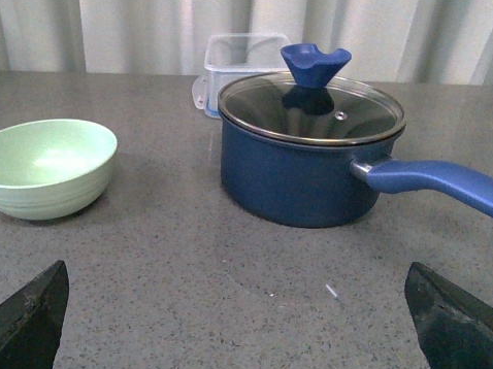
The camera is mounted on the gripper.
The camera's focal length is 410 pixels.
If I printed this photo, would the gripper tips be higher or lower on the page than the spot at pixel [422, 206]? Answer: lower
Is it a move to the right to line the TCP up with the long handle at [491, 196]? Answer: yep
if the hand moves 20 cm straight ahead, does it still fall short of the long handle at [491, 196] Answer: nope
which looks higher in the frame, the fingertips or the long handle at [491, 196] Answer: the long handle at [491, 196]
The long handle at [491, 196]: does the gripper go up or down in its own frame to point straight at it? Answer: down
